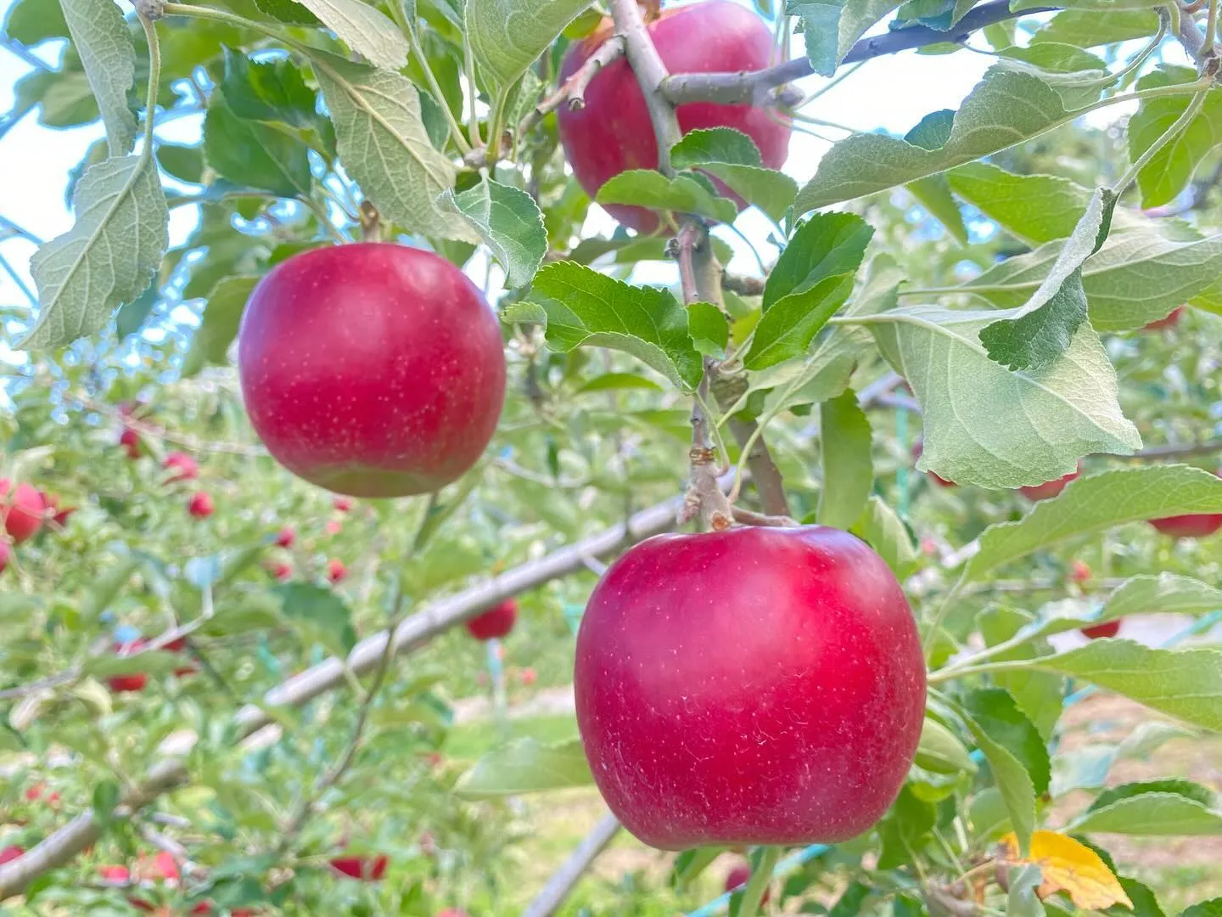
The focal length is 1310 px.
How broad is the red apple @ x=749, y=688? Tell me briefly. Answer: In reality, the red apple @ x=749, y=688 is 8.7 centimetres wide.
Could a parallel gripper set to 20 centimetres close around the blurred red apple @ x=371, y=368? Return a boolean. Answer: True
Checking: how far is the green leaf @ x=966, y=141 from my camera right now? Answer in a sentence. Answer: Seen from the camera, the green leaf @ x=966, y=141 lies at a depth of 31.3 centimetres.
